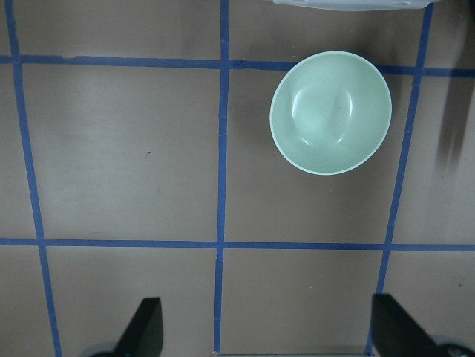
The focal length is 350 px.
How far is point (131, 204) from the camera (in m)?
0.465
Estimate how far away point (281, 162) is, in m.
0.455
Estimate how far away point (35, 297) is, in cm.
50.2
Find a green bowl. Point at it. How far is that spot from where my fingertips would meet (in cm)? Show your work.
Where the fingertips would meet: pixel (264, 303), depth ≈ 16.0 cm
Green bowl: pixel (330, 107), depth ≈ 43.0 cm
Forward = object depth - fingertip depth = 43.0 - 16.0 = 27.0 cm
Right of the fingertips ≈ 10.2 cm
Down from the fingertips ≈ -14.6 cm
Straight-line distance = √(forward² + right² + down²) = √(27.0² + 10.2² + (-14.6)²) = 32.3 cm
